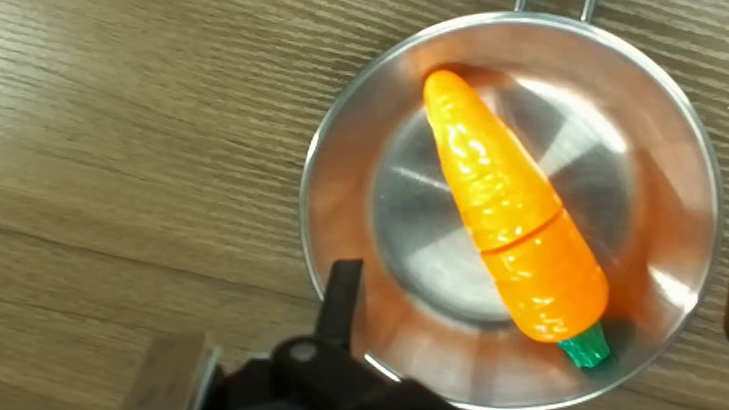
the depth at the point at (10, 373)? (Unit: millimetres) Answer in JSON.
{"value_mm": 304}
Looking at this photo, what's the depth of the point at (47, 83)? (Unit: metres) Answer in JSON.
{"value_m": 0.264}
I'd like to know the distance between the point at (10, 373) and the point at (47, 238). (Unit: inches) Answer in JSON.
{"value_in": 2.7}
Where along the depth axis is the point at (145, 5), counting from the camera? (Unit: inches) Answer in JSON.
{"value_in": 9.8}
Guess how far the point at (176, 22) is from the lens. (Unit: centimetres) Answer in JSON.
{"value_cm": 24.8}
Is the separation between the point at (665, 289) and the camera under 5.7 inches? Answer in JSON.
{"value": false}
